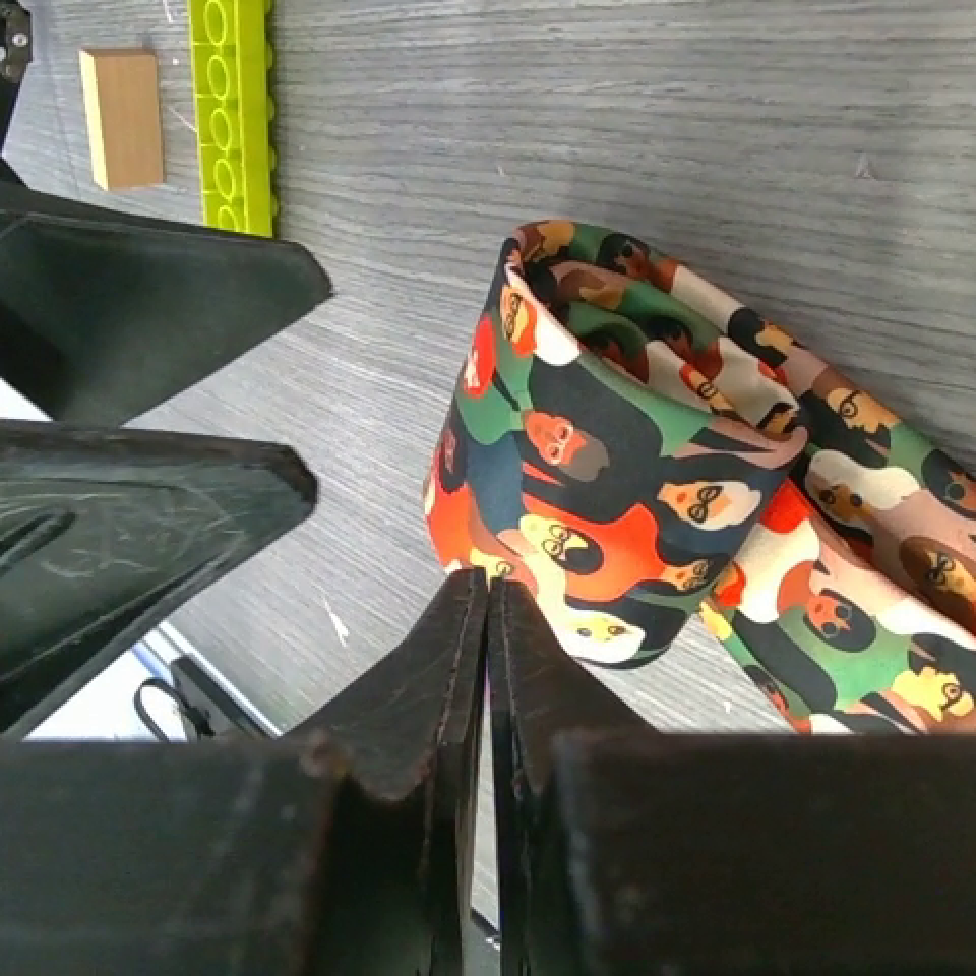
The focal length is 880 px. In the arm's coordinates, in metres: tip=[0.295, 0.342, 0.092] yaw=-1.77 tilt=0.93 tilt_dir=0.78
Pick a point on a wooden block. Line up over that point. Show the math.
Wooden block: at (120, 72)
Going straight down, the gripper lands at: (579, 547)
Error right in the image ≈ -0.267 m
Error up in the image ≈ 0.087 m
Image right, in the arm's axes = (cos(yaw), sin(yaw)) = (cos(-1.77), sin(-1.77)) = (-0.198, -0.980)
Image up, in the arm's axes = (-sin(yaw), cos(yaw)) = (0.980, -0.198)
Move = error right · image right + error up · image up = -0.267 · (-0.198, -0.980) + 0.087 · (0.980, -0.198) = (0.138, 0.244) m
Goal = tip + move = (0.295, 0.342) + (0.138, 0.244) = (0.433, 0.586) m
Distance to move = √(0.138² + 0.244²) = 0.280 m
Lined up already (within 0.02 m)? 0.280 ≥ 0.02, so no
